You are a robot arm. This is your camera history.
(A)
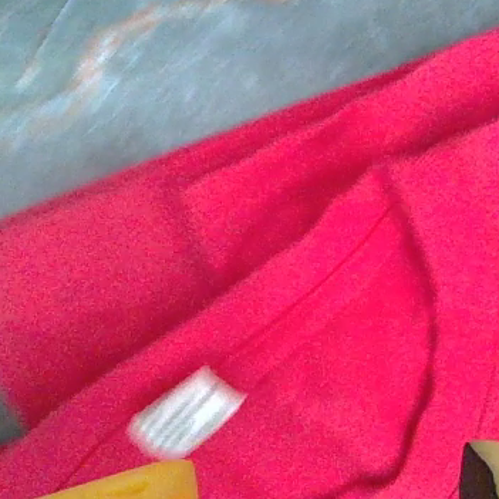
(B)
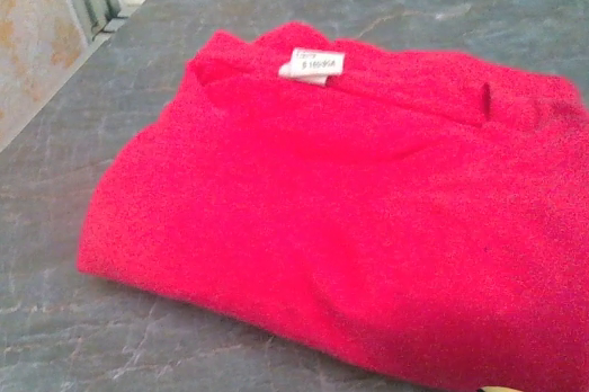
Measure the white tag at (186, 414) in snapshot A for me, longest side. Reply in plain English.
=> The actual length of the white tag at (186, 414) in snapshot A is close to 28mm.
